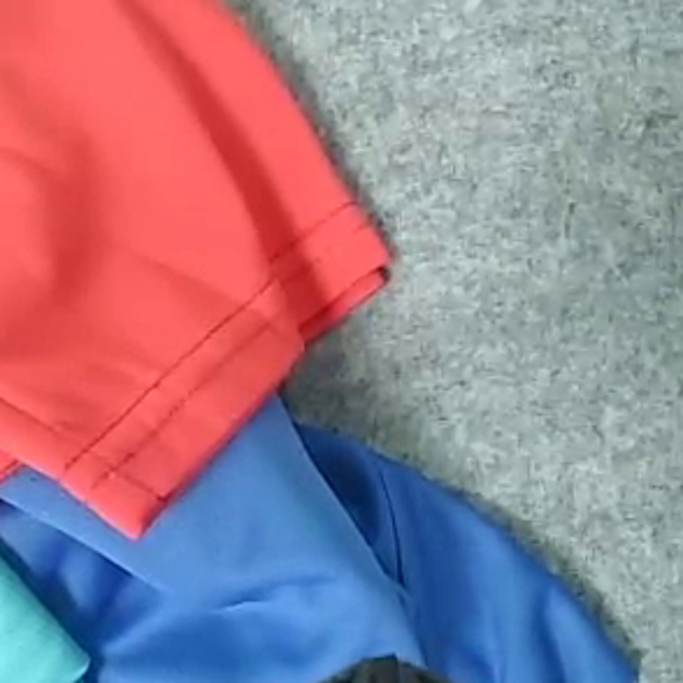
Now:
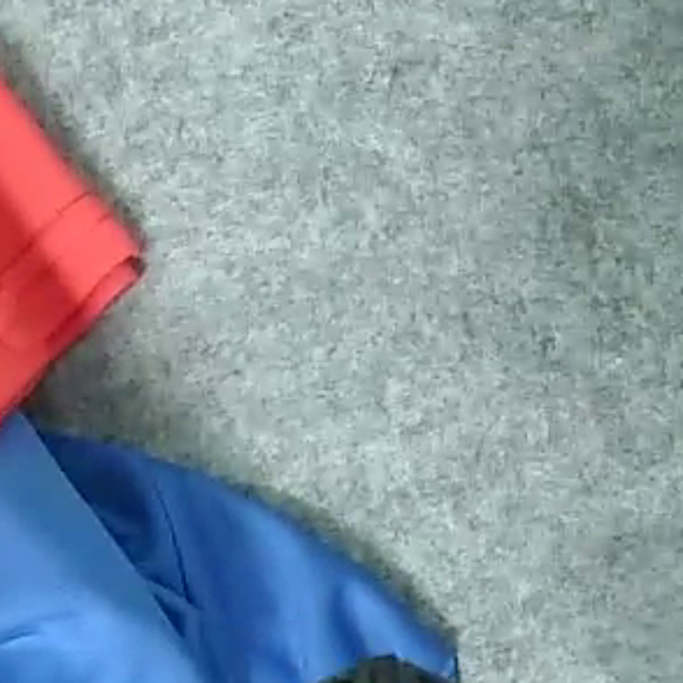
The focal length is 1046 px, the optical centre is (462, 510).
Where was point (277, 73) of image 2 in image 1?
[538, 113]
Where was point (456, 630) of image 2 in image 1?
[640, 653]
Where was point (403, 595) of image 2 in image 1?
[594, 613]
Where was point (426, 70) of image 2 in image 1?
[678, 124]
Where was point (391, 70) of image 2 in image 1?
[645, 121]
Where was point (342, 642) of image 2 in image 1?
[541, 648]
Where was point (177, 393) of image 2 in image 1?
[403, 396]
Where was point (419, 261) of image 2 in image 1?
[649, 298]
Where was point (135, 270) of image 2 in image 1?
[382, 278]
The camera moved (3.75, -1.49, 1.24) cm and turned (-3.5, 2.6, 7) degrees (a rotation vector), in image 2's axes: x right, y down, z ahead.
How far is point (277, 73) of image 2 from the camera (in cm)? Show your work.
Same point in image 1: (538, 113)
Lens distortion: small
With the camera's turn undone = (538, 113) rotated by (3.5, -2.6, -7) degrees = (438, 35)
Disparity in x = 438 - 277 = 161 px
Pixels from centre = 438 - 462 = -24 px
Depth = (focal length * move right - pixels from centre * move ahead) / disparity = (1046 * 3.75 - (-24) * 1.24) / 161 = (3922.5 - (-29.76)) / 161 = 3952.26 / 161 = 24.5 cm
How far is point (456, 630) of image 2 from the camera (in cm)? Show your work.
Same point in image 1: (640, 653)
Lens distortion: small
With the camera's turn undone = (640, 653) rotated by (3.5, -2.6, -7) degrees = (603, 568)
Disparity in x = 603 - 456 = 147 px
Pixels from centre = 603 - 462 = 141 px
Depth = (focal length * move right - pixels from centre * move ahead) / disparity = (1046 * 3.75 - 141 * 1.24) / 147 = (3922.5 - 174.84) / 147 = 3747.66 / 147 = 25.5 cm
